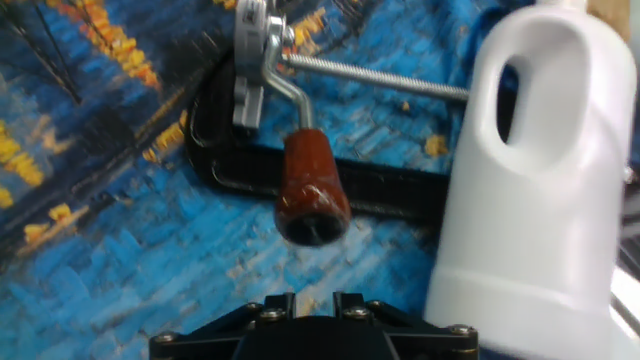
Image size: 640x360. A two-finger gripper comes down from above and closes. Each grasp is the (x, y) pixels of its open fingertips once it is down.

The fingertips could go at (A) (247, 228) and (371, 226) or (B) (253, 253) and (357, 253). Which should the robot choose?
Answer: A

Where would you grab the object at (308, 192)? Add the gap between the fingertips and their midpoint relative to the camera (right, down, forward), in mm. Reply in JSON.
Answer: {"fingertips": [[258, 179], [357, 183]], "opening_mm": 56, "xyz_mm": [-8, 3, 252]}

